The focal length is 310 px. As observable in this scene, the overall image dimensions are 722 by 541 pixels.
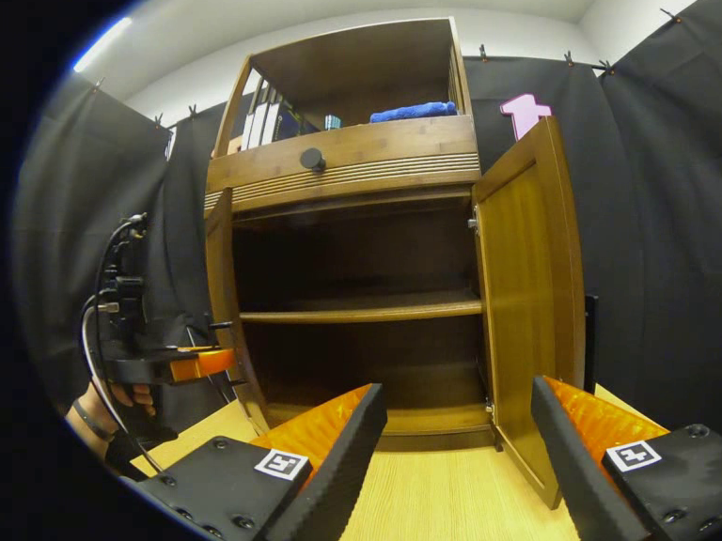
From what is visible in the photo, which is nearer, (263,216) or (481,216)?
(481,216)

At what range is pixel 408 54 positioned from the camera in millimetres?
680

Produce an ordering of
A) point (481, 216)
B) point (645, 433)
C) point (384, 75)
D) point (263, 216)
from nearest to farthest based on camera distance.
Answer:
1. point (645, 433)
2. point (481, 216)
3. point (263, 216)
4. point (384, 75)

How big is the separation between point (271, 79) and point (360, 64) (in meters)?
0.300

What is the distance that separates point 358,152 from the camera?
20.55 inches

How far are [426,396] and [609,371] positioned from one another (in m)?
0.659

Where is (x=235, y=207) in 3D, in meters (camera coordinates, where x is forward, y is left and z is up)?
(0.579, 0.269, 0.140)

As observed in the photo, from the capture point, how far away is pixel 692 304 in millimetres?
466

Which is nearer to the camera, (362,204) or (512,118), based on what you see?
(362,204)

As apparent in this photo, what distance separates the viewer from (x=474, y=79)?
35.29 inches

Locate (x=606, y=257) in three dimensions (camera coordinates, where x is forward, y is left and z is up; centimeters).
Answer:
(72.0, -76.5, 3.9)

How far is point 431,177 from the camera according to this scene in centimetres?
48.3

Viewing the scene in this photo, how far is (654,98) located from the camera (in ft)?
1.609

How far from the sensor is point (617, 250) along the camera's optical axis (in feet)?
2.309

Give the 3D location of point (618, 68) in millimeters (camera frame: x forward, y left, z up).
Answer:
(607, -948, 964)

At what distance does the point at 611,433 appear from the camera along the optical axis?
62 millimetres

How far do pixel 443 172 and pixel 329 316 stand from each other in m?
0.347

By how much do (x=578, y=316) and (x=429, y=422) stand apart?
19.67 inches

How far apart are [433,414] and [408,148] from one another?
62.1cm

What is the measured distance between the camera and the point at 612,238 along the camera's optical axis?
28.01 inches

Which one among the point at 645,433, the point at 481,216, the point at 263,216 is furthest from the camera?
the point at 263,216

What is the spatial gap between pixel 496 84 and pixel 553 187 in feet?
3.446

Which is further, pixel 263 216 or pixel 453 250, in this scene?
pixel 453 250
